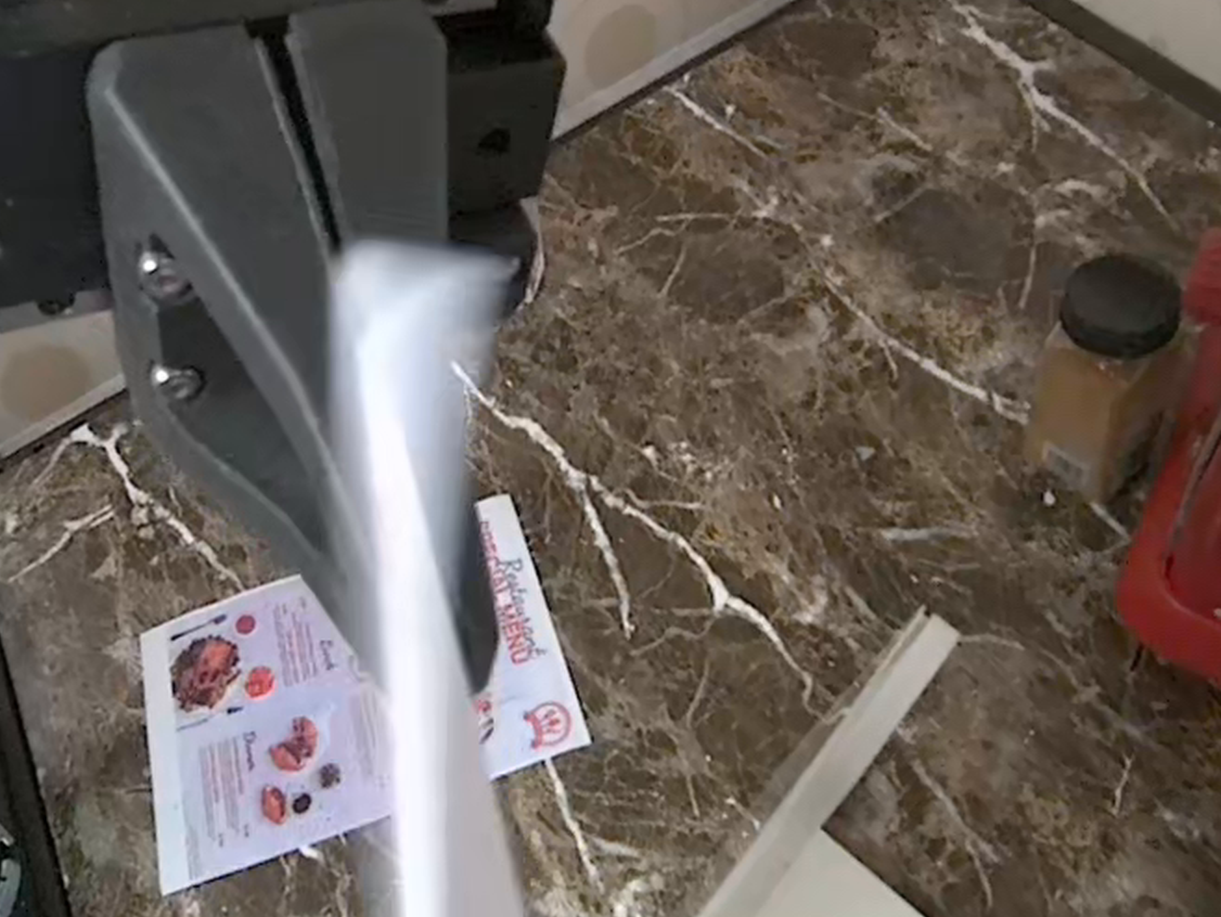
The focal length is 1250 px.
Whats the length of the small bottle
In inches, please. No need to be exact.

4 in

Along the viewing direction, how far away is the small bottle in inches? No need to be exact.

20 in

